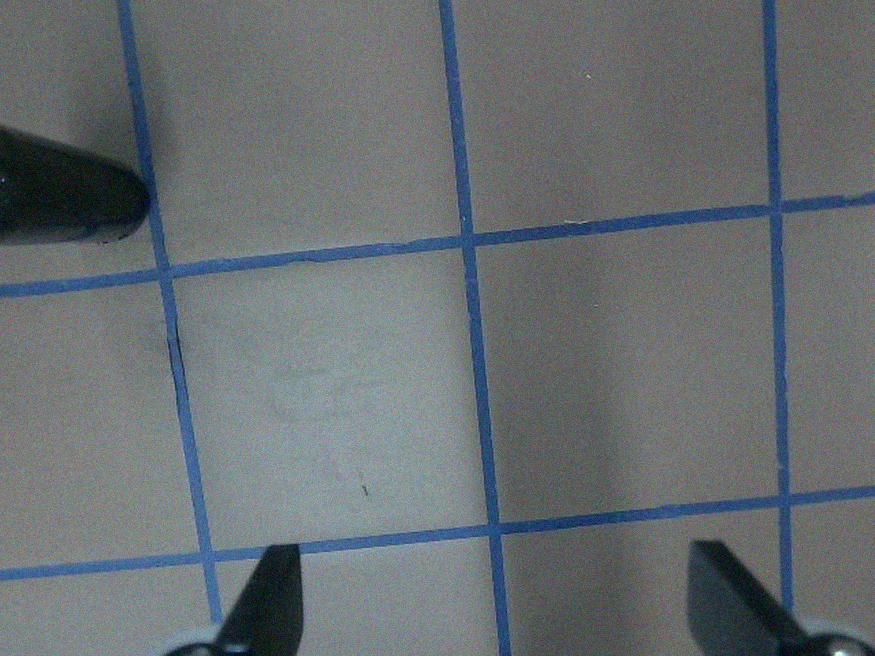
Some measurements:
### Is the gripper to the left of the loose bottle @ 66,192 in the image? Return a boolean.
false

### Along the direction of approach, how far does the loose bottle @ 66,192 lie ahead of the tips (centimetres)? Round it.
24

